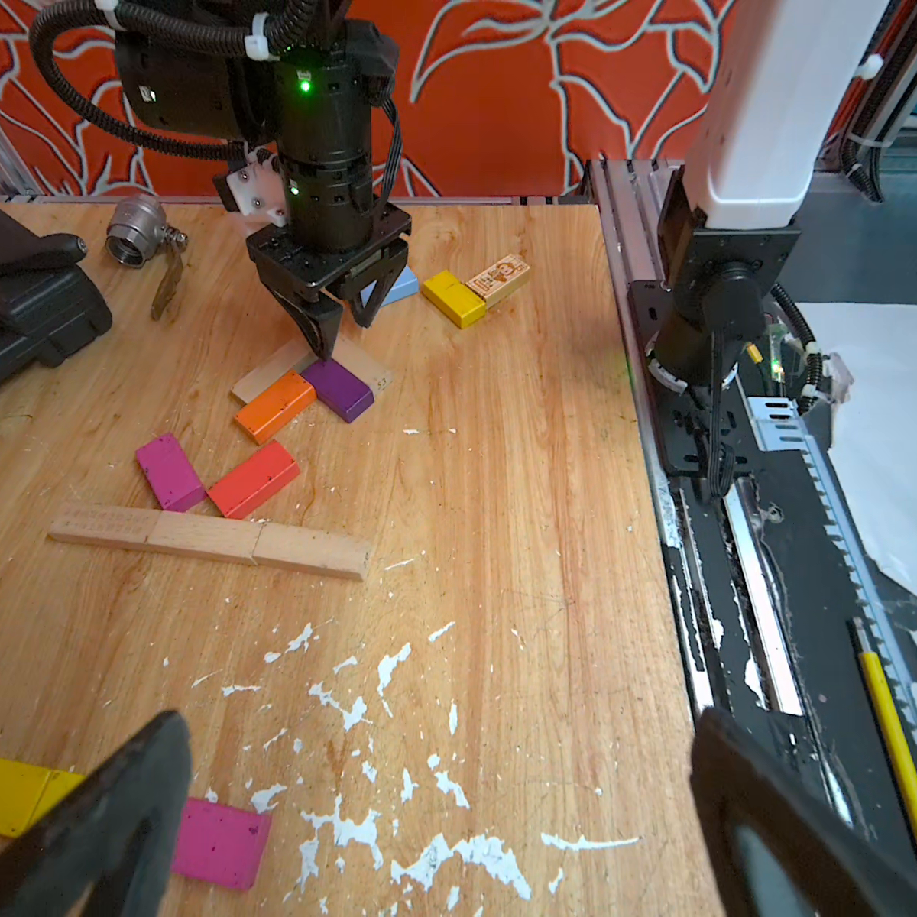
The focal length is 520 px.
**Is the magenta block located at 224,835 neither left of the centre nor in the exact middle of the photo?**
No

**If you guide a person sharing the camera's view toward the magenta block located at 224,835 by clock directions, with 12 straight ahead, is it closer to 3 o'clock or 9 o'clock?**
9 o'clock

**From the camera's view, which way should the yellow block located at 453,297 not be slid if it is meant to get closer to the purple block located at 163,460 sideways: left or right?**
Right

**If the yellow block located at 453,297 stays put and the purple block located at 163,460 is nudged so they touch, which way is the purple block located at 163,460 nudged, right or left, as the camera sees it?**
Right

**For the shortest reach from an image edge to the orange block located at 290,396, should the arm enter from the left or right edge?**
Left

**Which fits the blank to make this true, closer to or farther from: 'the yellow block located at 453,297 is ___ the camera than the magenta block located at 224,835'?**
Farther from

